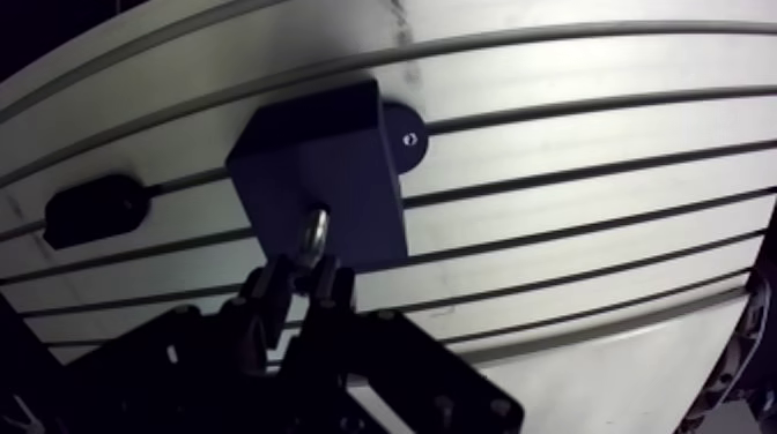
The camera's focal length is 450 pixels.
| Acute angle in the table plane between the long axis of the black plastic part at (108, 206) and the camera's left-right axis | 7 deg |
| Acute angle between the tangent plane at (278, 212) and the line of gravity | 89 deg |
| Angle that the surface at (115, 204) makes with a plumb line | 78 deg |
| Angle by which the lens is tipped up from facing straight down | 35 deg |
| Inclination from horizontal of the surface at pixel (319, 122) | 89 deg |
